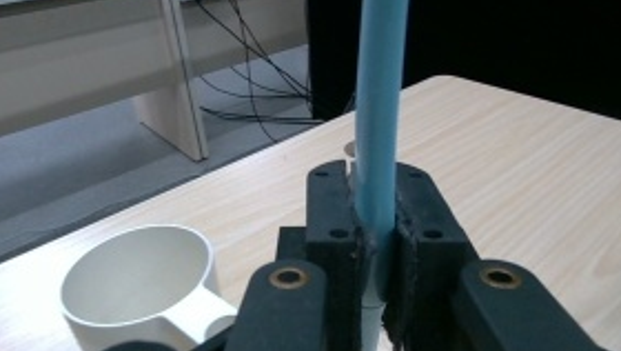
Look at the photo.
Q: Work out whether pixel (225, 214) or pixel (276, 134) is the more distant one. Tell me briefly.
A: pixel (276, 134)
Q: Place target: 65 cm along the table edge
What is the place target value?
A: The place target is 65 cm along the table edge.
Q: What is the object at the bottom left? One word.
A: Mug
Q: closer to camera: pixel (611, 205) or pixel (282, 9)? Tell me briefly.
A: Looks like pixel (611, 205).
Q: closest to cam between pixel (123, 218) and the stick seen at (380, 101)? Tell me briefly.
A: The stick seen at (380, 101) is closest.
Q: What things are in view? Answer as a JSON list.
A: ["mug", "blue stick", "black gripper", "wooden table", "black cables"]
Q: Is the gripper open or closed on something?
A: The gripper is closed on something.
